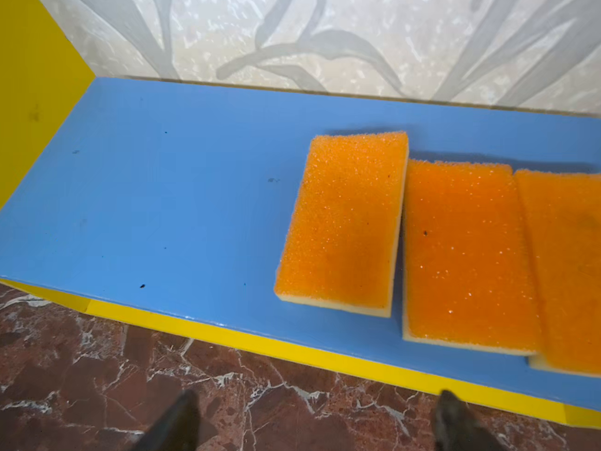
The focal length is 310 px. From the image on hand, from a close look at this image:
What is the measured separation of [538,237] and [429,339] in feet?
0.294

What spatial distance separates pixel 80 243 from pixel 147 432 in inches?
8.45

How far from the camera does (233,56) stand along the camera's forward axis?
12.80 inches

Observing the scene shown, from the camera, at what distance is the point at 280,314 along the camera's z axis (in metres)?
0.205

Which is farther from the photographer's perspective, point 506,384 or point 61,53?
point 61,53

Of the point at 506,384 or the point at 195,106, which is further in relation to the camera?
the point at 195,106

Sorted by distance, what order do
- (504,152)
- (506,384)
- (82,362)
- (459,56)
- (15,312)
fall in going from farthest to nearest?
1. (15,312)
2. (82,362)
3. (459,56)
4. (504,152)
5. (506,384)

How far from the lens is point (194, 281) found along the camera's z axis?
0.726 feet

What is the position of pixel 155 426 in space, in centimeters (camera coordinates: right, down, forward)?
(-3.6, 4.7, 8.0)

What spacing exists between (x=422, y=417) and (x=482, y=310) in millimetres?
170

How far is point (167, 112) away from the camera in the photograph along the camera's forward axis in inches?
11.81

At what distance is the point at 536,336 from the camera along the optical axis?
6.39 inches

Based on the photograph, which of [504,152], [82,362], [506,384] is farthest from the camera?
[82,362]

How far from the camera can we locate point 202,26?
306 mm

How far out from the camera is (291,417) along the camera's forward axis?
0.302m

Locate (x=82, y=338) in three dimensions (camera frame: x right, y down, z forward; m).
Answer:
(-0.243, 0.117, 0.362)

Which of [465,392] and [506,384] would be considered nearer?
[506,384]

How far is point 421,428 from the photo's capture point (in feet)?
0.934

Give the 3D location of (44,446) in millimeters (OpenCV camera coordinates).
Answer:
(-248, 200, 316)

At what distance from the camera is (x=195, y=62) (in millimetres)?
342

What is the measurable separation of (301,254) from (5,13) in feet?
0.965

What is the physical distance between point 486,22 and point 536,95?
8.8 cm

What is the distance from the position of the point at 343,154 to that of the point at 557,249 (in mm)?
143
